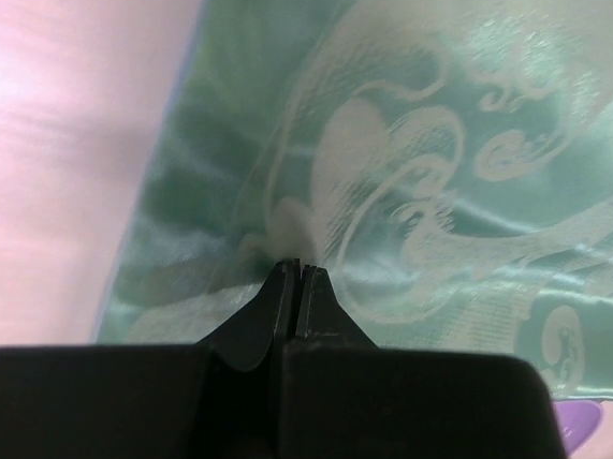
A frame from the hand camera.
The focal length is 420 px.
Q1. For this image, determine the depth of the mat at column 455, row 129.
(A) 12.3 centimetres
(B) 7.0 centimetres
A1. (A)

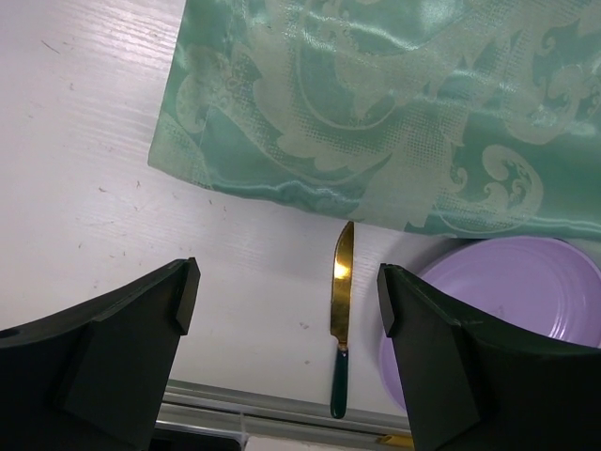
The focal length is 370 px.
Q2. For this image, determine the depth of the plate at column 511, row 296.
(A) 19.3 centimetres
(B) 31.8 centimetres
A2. (B)

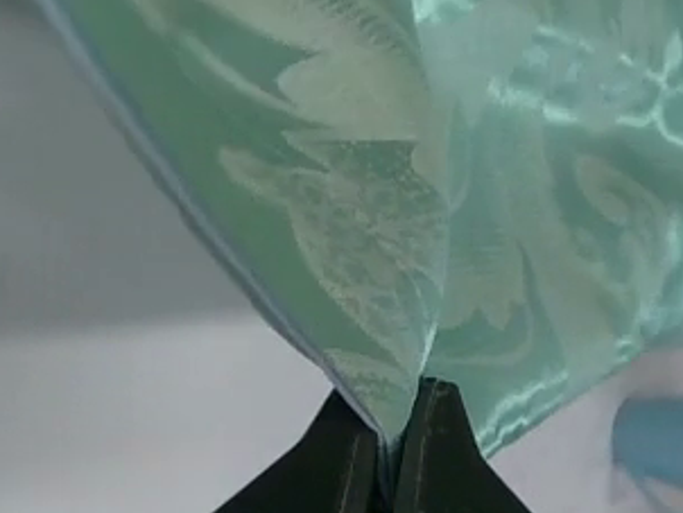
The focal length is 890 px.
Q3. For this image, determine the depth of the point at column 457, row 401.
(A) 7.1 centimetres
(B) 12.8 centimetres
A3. (B)

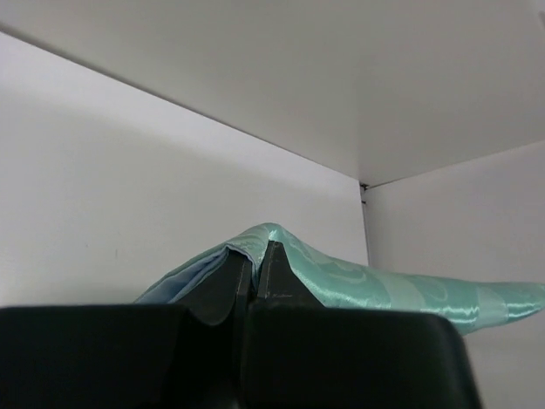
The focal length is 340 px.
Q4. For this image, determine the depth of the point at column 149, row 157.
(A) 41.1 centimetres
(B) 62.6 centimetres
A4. (B)

